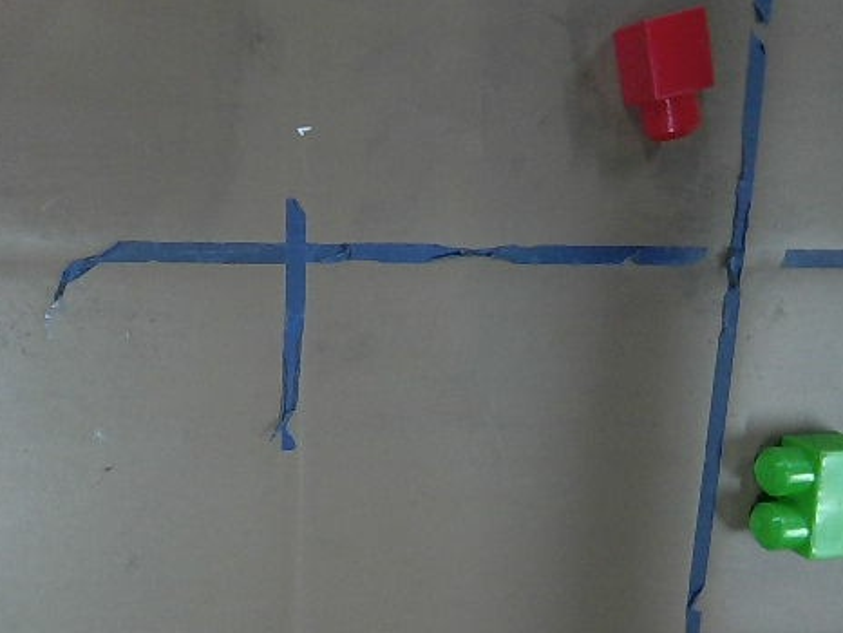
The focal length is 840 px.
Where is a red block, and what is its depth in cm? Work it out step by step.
Position in the image: (661, 51)
Opposite edges: (659, 16), (675, 138)
Size in pixels = √((675 - 659)² + (138 - 16)²) = 123 px
True size ≈ 5.7 cm
Depth = focal length × true size / size in pixels = 840 × 5.7 / 123 = 38.9 cm
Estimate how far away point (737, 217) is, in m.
0.445
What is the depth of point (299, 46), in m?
0.397
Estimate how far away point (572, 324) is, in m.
0.444
